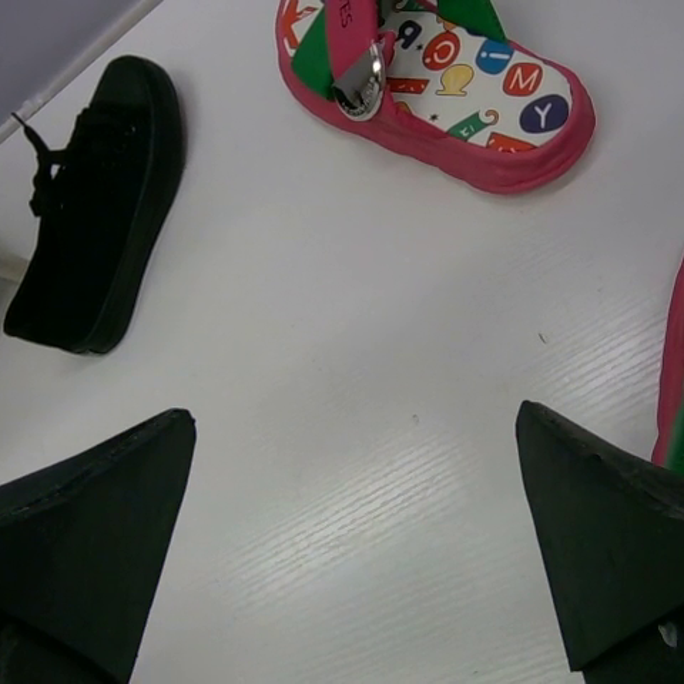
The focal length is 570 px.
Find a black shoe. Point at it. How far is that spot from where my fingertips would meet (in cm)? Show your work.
Where the fingertips would meet: pixel (353, 418), depth ~ 14.9 cm
Black shoe: pixel (103, 207), depth ~ 42.8 cm
Forward = object depth - fingertip depth = 42.8 - 14.9 = 27.9 cm
Right of the fingertips ~ -20.1 cm
Down from the fingertips ~ -12.5 cm
Distance = sqrt(forward**2 + right**2 + down**2) = sqrt(27.9**2 + (-20.1)**2 + (-12.5)**2) = 36.6 cm
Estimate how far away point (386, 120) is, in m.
0.346
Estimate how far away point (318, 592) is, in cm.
35.4
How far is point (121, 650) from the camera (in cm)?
10.6
